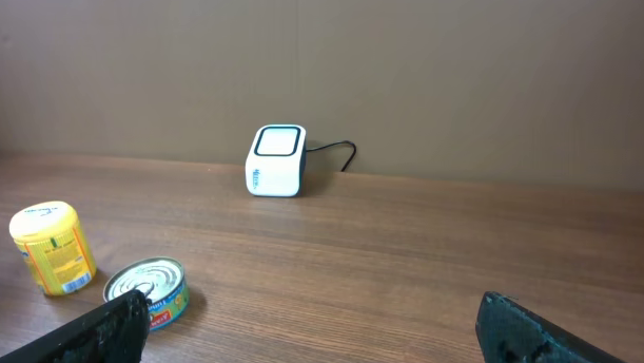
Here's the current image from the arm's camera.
Prompt: Which is closer to where the photo was taken from, the spot at pixel (635, 16) or the spot at pixel (145, 91)?
(A) the spot at pixel (145, 91)
(B) the spot at pixel (635, 16)
Response: B

Prompt: the depth at the spot at pixel (138, 115)?
(A) 0.435 meters
(B) 0.718 meters
Response: B

Prompt: Which is the more faraway one, the spot at pixel (459, 145) or the spot at pixel (20, 32)?
(A) the spot at pixel (459, 145)
(B) the spot at pixel (20, 32)
Response: B

Prompt: Length of the straight line joining the spot at pixel (459, 145) and the spot at pixel (138, 115)?
(A) 1.259 meters
(B) 0.170 meters
(C) 0.332 meters
(D) 0.646 meters
Response: D

Prompt: depth check: the spot at pixel (291, 216) vs the spot at pixel (297, 120), which is farther
(A) the spot at pixel (297, 120)
(B) the spot at pixel (291, 216)
Response: A

Prompt: need distance the spot at pixel (20, 32) to the spot at pixel (635, 16)
(A) 1.085 meters
(B) 0.600 meters
Response: A

